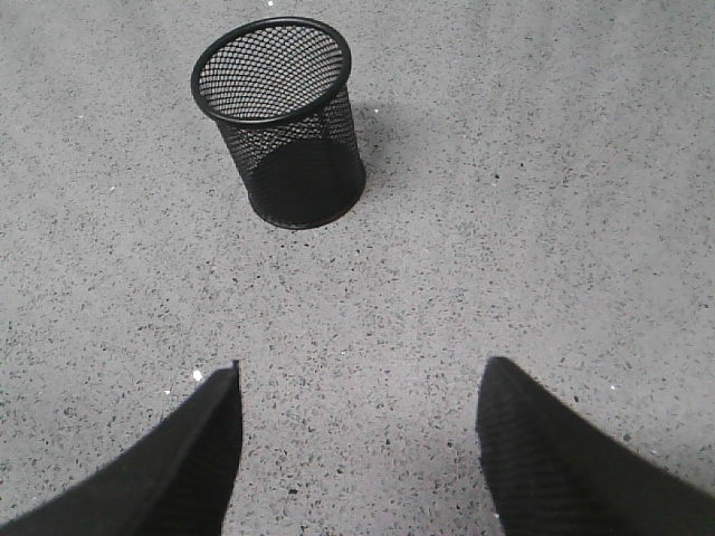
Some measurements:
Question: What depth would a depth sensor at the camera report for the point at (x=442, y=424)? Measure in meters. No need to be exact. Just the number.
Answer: 0.27

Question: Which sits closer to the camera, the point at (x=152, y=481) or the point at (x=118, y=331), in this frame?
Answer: point at (x=152, y=481)

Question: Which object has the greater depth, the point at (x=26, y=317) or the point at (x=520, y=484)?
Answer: point at (x=26, y=317)

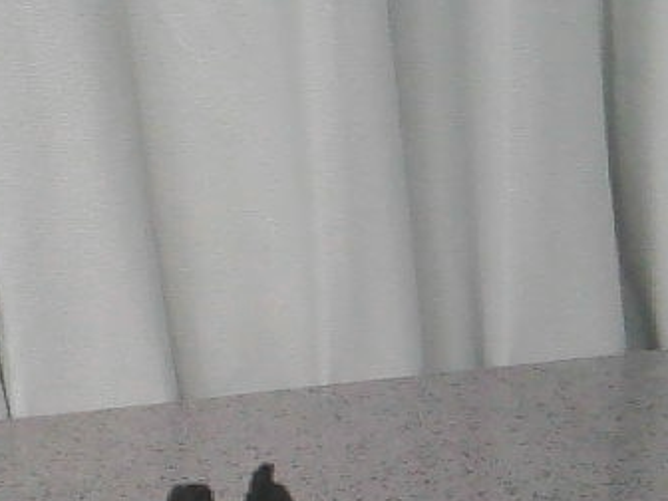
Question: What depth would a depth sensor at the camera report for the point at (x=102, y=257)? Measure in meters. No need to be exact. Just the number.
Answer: 0.57

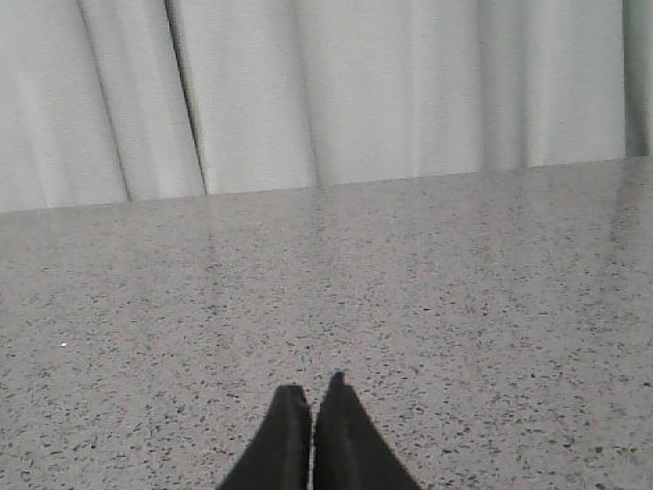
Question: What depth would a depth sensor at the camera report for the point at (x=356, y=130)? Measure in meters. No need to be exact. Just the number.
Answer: 0.61

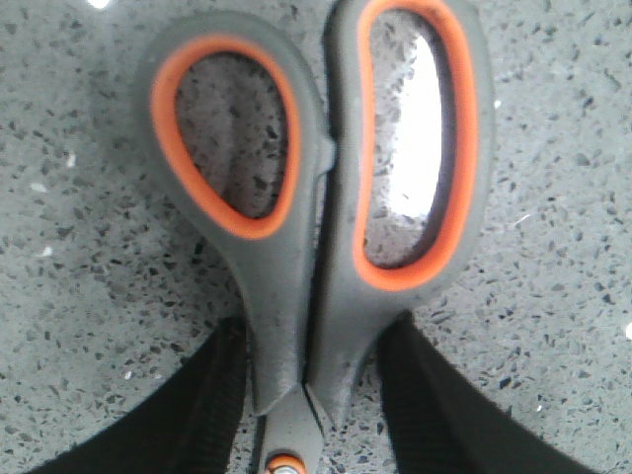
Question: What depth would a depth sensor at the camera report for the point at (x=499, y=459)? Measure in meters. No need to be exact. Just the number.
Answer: 0.06

